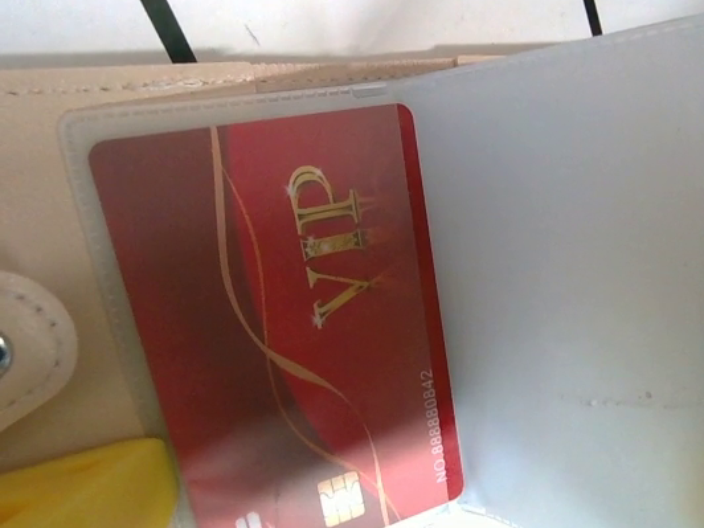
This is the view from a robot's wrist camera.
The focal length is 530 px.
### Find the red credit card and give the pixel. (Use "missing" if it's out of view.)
(271,338)

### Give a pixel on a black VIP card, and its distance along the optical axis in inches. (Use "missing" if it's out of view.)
missing

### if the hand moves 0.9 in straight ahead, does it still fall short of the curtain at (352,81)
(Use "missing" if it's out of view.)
missing

